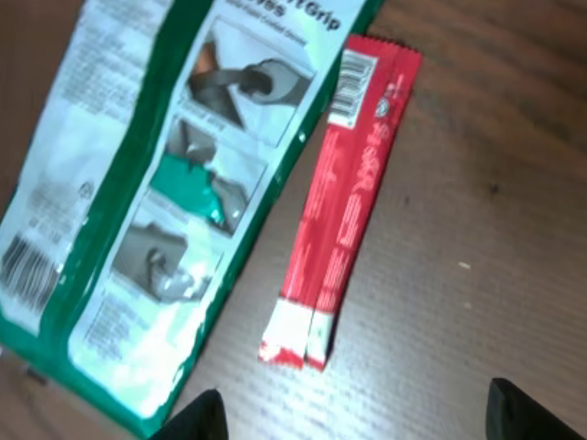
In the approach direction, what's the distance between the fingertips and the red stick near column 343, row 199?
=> 12.9 cm
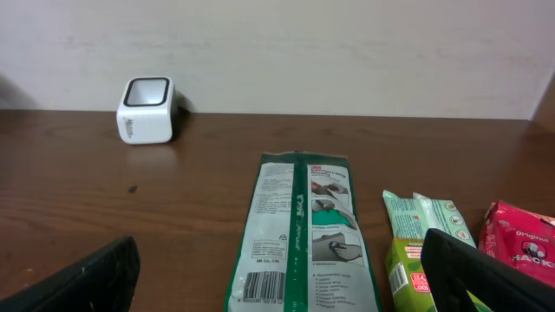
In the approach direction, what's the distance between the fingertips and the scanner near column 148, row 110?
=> 38.8 cm
